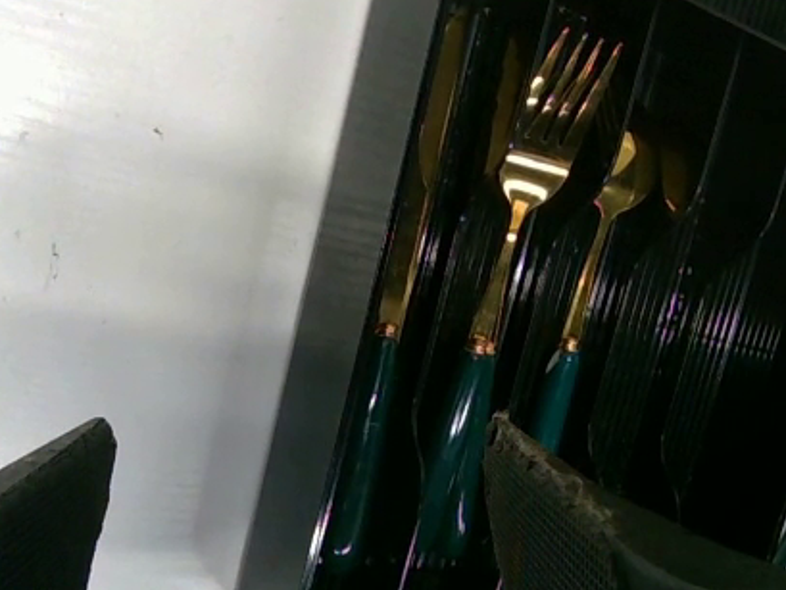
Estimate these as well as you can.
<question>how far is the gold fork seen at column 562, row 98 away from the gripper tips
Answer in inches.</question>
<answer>6.1</answer>
